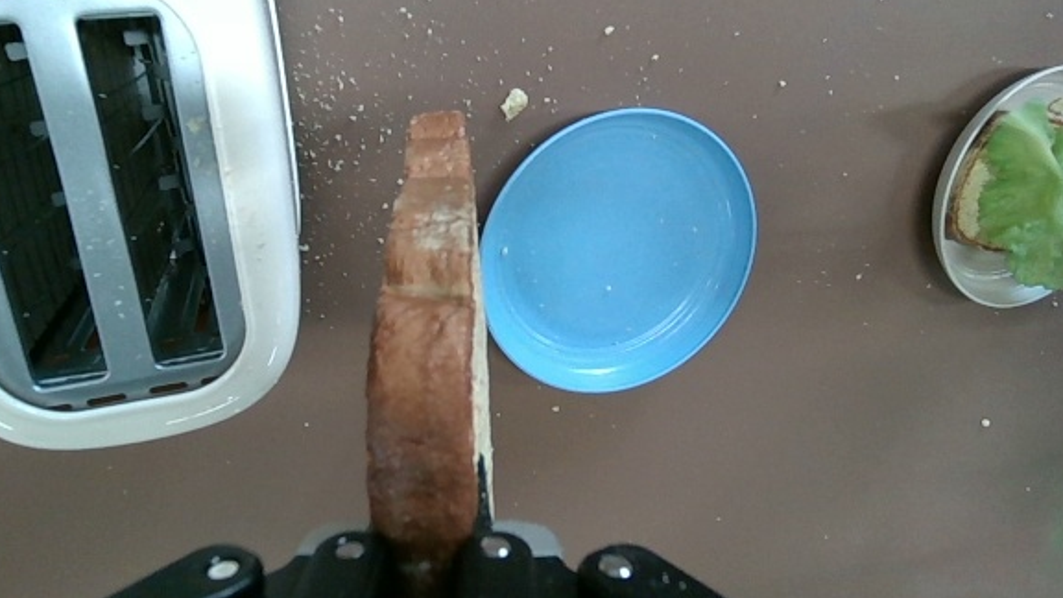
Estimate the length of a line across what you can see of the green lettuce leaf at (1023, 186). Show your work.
Actual size ≈ 13.6 cm
Endpoints: (1023, 107), (1023, 283)
Size in pixels = 283 - 107 = 176 px
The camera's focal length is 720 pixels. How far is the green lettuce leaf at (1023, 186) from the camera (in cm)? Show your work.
Distance from the camera = focal length · actual size / size in pixels = 720 · 13.6 / 176 = 55.6 cm
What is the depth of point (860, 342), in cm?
58.4
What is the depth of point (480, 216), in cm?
45.8
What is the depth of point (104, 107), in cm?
24.1
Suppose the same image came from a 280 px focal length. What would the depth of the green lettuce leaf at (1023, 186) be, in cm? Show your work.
Distance from the camera = focal length · actual size / size in pixels = 280 · 13.6 / 176 = 21.6 cm
